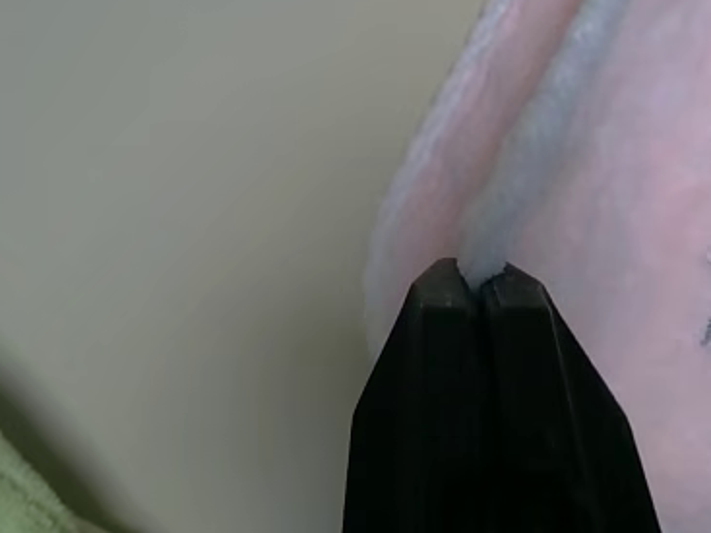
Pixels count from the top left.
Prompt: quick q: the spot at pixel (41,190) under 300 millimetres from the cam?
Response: yes

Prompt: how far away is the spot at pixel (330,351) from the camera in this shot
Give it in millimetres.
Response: 205 millimetres

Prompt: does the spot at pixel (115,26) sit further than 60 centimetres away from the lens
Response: no

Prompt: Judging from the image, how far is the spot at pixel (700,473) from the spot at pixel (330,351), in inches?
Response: 3.7 inches

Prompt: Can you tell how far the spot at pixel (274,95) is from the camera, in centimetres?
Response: 22.6 centimetres

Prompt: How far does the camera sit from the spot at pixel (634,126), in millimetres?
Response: 164 millimetres

